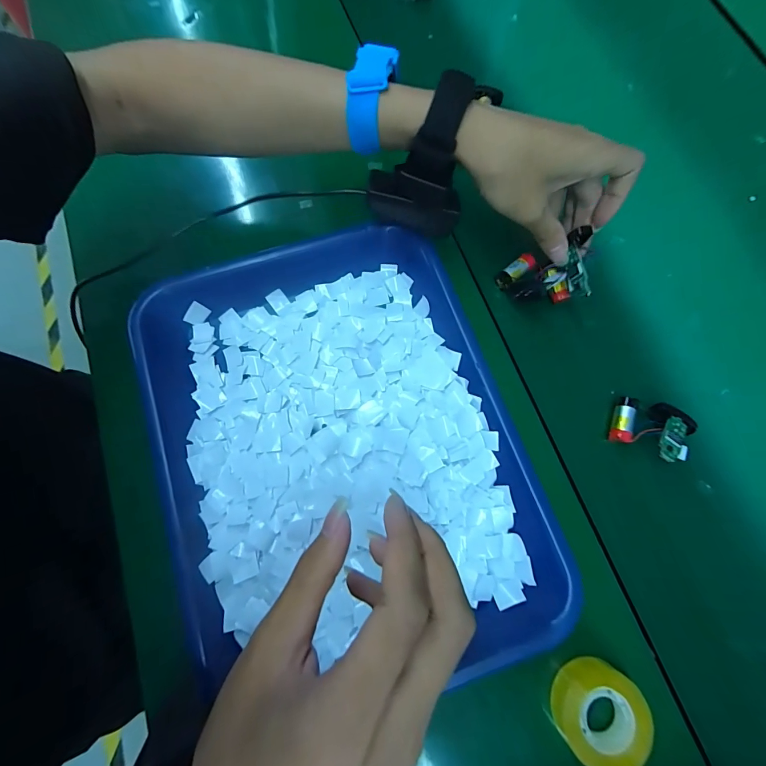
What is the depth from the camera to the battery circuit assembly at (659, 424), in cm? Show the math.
Edges: (613, 404), (696, 432)
Real span across the line of sight ≈ 6.8 cm
Span in the image = √((696 − 613)² + (432 − 404)²) = 88 px
Focal length ≈ 370 px
Distance from the camera = focal length × real span / span in the image = 370 × 6.8 / 88 = 28.6 cm
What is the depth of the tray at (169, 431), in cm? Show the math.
Edges: (398, 228), (454, 687)
Real span across the line of sight ≈ 34.5 cm
Span in the image = √((454 − 398)² + (687 − 228)²) = 462 px
Distance from the camera = focal length × real span / span in the image = 370 × 34.5 / 462 = 27.6 cm
